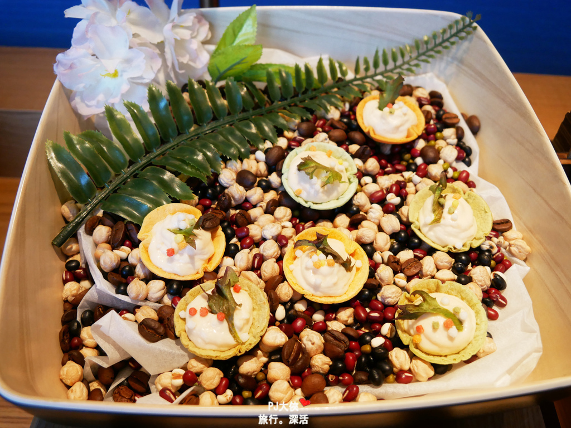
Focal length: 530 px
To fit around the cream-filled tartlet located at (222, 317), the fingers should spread 43 mm.
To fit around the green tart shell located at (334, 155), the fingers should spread 41 mm.
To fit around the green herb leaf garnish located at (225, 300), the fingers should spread 15 mm.
